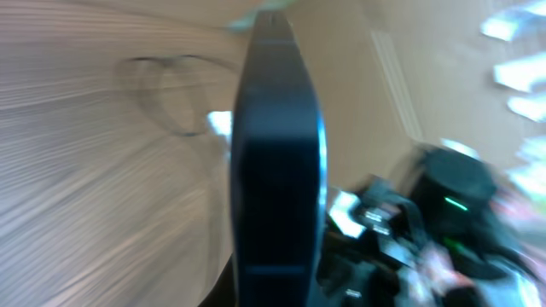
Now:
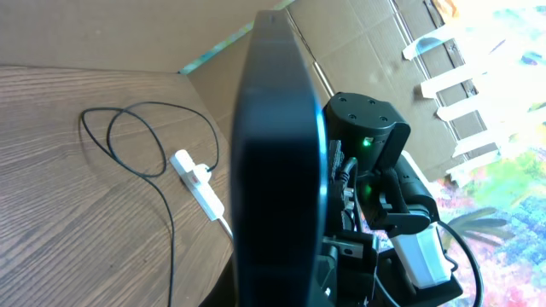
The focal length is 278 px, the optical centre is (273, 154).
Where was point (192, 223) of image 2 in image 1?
[223, 192]
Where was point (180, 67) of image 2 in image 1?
[227, 22]
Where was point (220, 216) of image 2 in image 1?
hidden
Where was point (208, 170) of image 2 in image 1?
hidden
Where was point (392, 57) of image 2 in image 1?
[467, 31]
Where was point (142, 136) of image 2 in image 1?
[181, 92]
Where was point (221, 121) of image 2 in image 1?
hidden
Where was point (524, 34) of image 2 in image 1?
out of view
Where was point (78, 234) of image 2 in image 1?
[111, 185]
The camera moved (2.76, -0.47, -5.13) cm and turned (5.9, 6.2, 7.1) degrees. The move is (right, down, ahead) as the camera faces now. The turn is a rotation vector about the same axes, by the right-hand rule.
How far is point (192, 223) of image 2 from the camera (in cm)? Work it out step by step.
Same point in image 1: (223, 192)
Lens distortion: small
Corrected for the turn = (223, 192) rotated by (-5.9, -6.2, -7.1) degrees = (197, 231)
Disparity in y = 231 - 223 = 8 px, too small to triangulate
Depth ~ 67.2 cm
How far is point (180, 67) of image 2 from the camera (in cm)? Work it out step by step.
Same point in image 1: (227, 22)
Lens distortion: small
Corrected for the turn = (227, 22) rotated by (-5.9, -6.2, -7.1) degrees = (184, 61)
Disparity in y = 61 - 67 = -6 px, too small to triangulate
Depth ~ 97.9 cm
